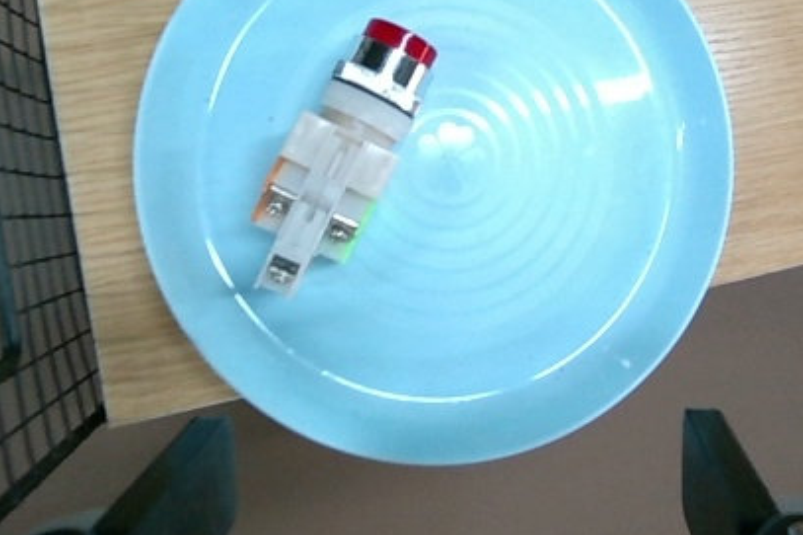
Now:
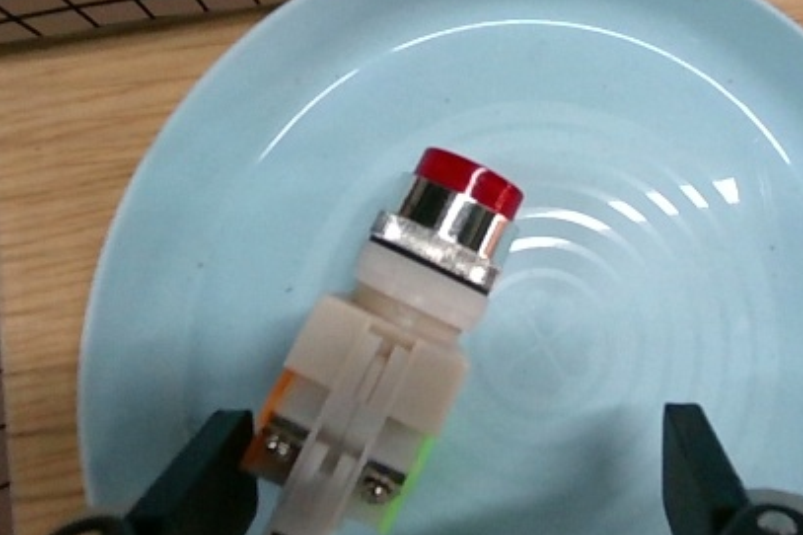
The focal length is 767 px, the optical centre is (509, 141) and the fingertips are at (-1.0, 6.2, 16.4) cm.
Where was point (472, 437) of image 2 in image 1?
[400, 218]
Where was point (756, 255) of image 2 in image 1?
[601, 104]
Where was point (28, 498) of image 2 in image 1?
[91, 256]
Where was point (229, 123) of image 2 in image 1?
out of view
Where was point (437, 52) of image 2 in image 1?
out of view
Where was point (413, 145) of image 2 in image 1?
[360, 17]
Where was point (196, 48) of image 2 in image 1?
out of view
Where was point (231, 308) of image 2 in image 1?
[231, 130]
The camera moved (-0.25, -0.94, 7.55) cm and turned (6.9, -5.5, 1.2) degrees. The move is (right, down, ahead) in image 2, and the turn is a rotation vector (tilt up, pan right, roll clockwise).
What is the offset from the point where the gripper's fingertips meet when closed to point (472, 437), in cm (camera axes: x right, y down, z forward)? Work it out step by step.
In image 1: (400, 218)
Lens distortion: small
Corrected for the turn = (400, 218) rotated by (-6.9, 5.5, -1.2) degrees = (476, 313)
Shift in y = 313 - 437 = -124 px
Pixels from centre = 313 - 141 = 172 px
Depth = (focal length * move down - pixels from centre * move ahead) / shift = (767 * (-0.94) - 172 * 7.55) / (-124) = (-720.98 - 1298.6) / (-124) = -2019.58 / (-124) = 16.3 cm
Right of the camera = (x - centre x) * depth / focal length = (472 - 509) * 16.3 / 767 = -0.8 cm
Down from the camera = (y - centre y) * depth / focal length = (437 - 141) * 16.3 / 767 = 6.3 cm
From the fingertips = (right, down, depth) - fingertips = (-0.8, 6.3, 16.3) - (-1.0, 6.2, 16.4) = (0.2, 0.1, -0.1) cm
If I closed now, would that point be between the fingertips? yes
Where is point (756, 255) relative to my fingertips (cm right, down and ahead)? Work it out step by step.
In image 1: (601, 104)
Lens distortion: small
Corrected for the turn = (601, 104) rotated by (-6.9, 5.5, -1.2) degrees = (677, 194)
Shift in x = 677 - 756 = -79 px
Pixels from centre = 677 - 509 = 168 px
Depth = (focal length * move right - pixels from centre * move ahead) / shift = (767 * (-0.25) - 168 * 7.55) / (-79) = (-191.75 - 1268.4) / (-79) = -1460.15 / (-79) = 18.5 cm
Right of the camera = (x - centre x) * depth / focal length = (756 - 509) * 18.5 / 767 = 6.0 cm
Down from the camera = (y - centre y) * depth / focal length = (255 - 141) * 18.5 / 767 = 2.7 cm
From the fingertips = (right, down, depth) - fingertips = (6.0, 2.7, 18.5) - (-1.0, 6.2, 16.4) = (7.0, -3.5, 2.1) cm
If I closed now, would that point be between the fingertips? no
